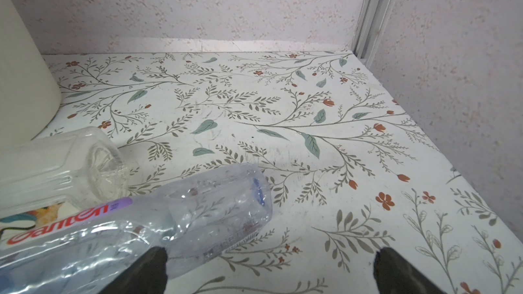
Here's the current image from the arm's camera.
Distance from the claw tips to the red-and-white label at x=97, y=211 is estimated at 11 cm.
